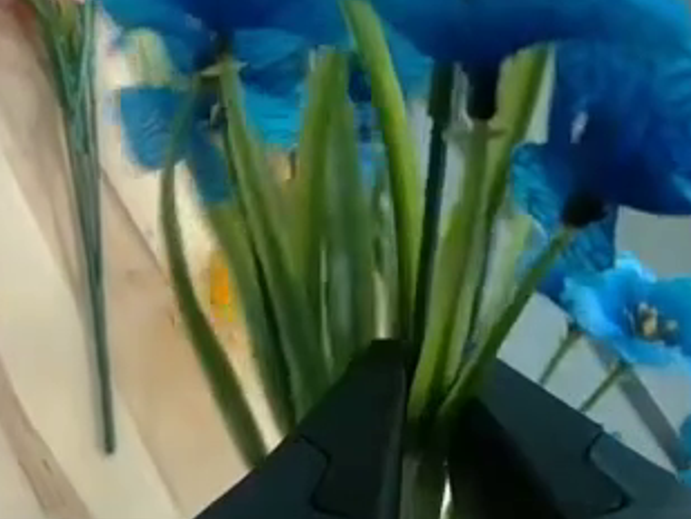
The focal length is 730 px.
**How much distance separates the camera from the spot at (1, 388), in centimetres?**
About 35.4 cm.

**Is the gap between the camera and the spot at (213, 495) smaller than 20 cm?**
No.

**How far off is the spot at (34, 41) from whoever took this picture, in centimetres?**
About 46.1 cm.

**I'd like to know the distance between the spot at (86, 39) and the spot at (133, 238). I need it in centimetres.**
About 14.0 cm.

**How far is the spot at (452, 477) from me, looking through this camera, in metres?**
About 0.095 m.

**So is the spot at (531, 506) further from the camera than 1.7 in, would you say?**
Yes.

